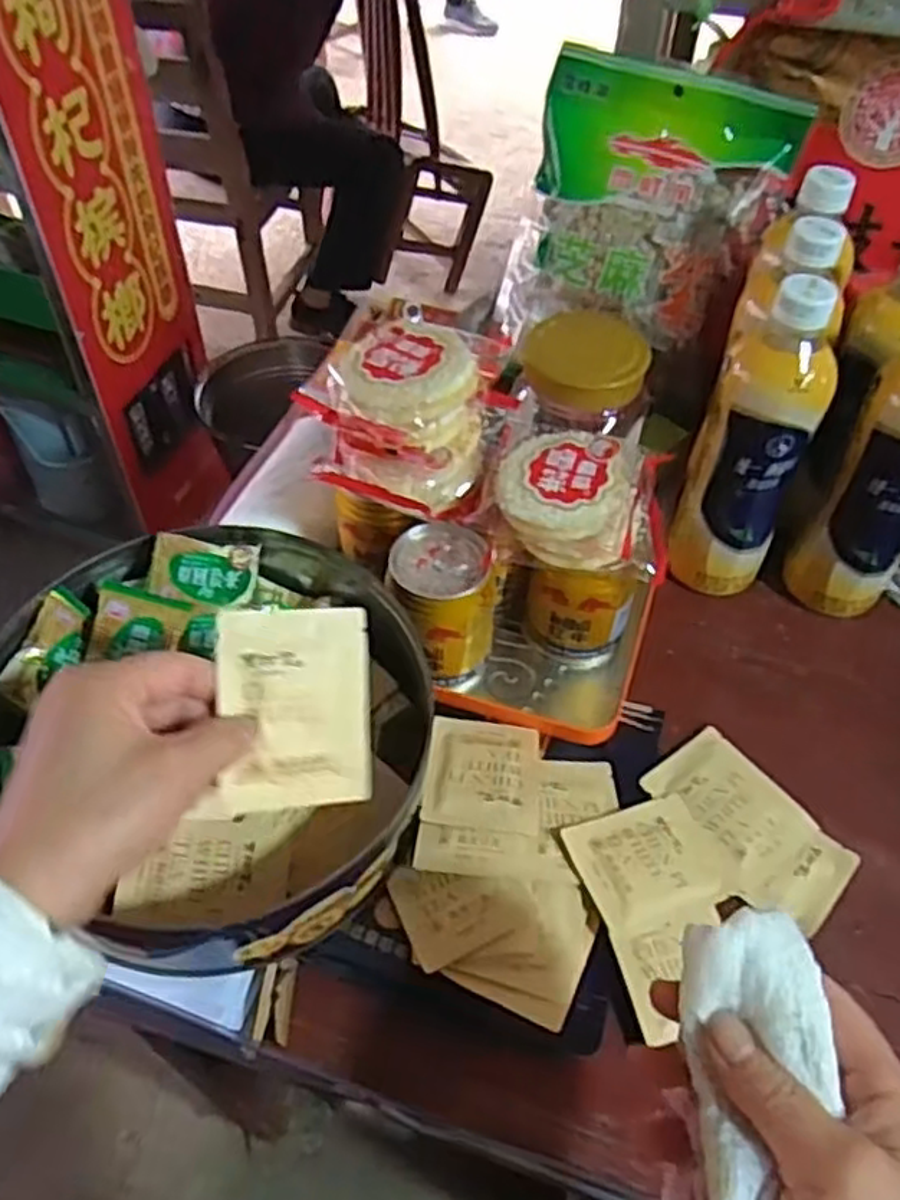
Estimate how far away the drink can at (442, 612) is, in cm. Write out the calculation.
Endpoints: (441, 521), (442, 683)
Actual span ≈ 9.5 cm
Span in the image = √((442 − 441)² + (683 − 521)²) = 162 px
Focal length ≈ 870 px
Depth = focal length × actual span ÷ span in the image = 870 × 9.5 ÷ 162 = 51.0 cm
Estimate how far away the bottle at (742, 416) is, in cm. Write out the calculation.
Endpoints: (820, 276), (693, 591)
Actual span ≈ 20.1 cm
Span in the image = √((820 − 693)² + (591 − 276)²) = 340 px
Depth = focal length × actual span ÷ span in the image = 870 × 20.1 ÷ 340 = 51.4 cm
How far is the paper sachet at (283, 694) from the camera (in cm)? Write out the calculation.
Endpoints: (283, 609), (283, 811)
Actual span ≈ 8.3 cm
Span in the image = 811 − 609 = 202 px
Depth = focal length × actual span ÷ span in the image = 870 × 8.3 ÷ 202 = 35.7 cm
